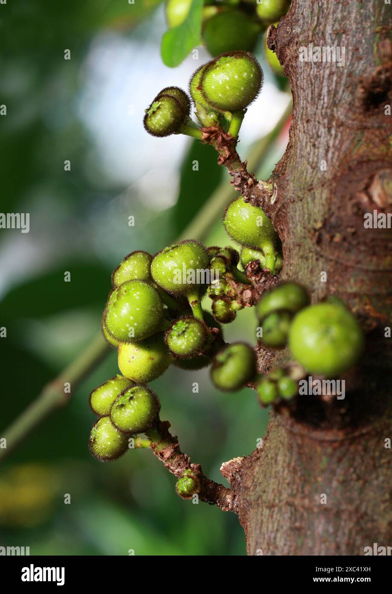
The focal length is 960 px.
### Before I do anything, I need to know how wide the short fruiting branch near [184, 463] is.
In reality, the short fruiting branch near [184, 463] is 8 millimetres wide.

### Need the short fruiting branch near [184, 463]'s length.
The maximum extent of the short fruiting branch near [184, 463] is roughly 50 millimetres.

